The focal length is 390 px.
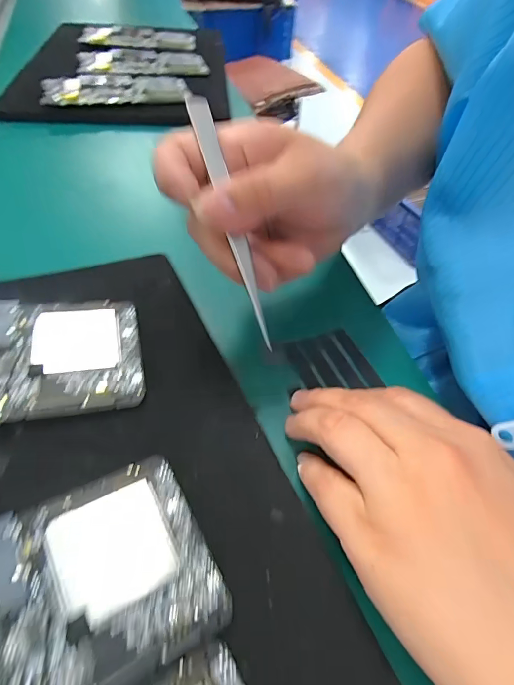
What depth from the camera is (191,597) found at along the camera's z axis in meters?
0.146

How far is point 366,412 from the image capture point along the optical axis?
0.166 meters

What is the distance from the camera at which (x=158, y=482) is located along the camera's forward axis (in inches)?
6.77

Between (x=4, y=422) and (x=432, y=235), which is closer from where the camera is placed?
(x=4, y=422)

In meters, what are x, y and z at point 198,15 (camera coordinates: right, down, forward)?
(-0.183, -1.017, 1.234)

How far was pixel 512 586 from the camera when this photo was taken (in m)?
0.116

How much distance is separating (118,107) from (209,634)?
18.36 inches

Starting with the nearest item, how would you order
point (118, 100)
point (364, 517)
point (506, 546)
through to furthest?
point (506, 546), point (364, 517), point (118, 100)

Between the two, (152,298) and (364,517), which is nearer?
(364,517)

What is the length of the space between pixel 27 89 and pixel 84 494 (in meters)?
0.439

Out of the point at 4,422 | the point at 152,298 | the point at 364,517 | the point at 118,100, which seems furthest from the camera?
the point at 118,100

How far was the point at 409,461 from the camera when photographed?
0.143 m

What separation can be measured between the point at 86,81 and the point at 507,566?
1.761ft

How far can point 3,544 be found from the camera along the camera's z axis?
143mm

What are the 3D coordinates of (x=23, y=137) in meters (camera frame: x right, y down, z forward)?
(-0.235, -0.206, 0.396)

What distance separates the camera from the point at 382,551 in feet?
0.441

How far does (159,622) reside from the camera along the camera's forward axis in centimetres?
13.9

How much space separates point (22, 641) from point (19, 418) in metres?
0.088

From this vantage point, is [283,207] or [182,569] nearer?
[182,569]

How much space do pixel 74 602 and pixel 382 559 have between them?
11.1cm

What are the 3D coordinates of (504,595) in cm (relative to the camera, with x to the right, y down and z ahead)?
(7.4, 7.6, 11.5)

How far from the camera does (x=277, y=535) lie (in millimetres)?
169

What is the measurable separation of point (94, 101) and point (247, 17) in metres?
1.253
